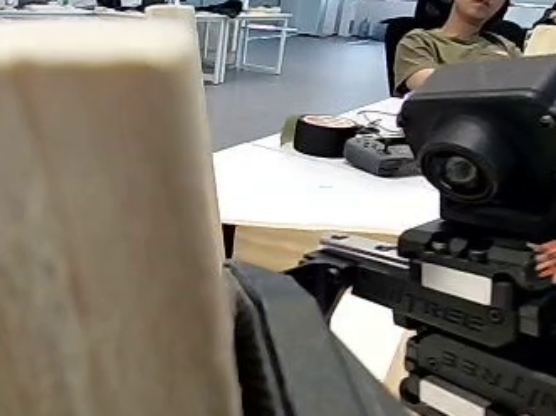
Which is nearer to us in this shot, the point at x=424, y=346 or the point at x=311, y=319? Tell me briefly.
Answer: The point at x=311, y=319 is nearer.
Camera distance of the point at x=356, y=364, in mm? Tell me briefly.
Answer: Looks like 63mm.
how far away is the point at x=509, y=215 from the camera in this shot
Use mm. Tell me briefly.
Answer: 184mm or so.
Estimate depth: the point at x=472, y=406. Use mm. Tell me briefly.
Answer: I'd say 182mm.
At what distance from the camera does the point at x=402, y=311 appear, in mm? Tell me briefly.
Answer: Its depth is about 197mm.
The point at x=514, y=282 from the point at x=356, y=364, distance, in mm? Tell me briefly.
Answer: 132mm or so.
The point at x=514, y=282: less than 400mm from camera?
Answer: yes
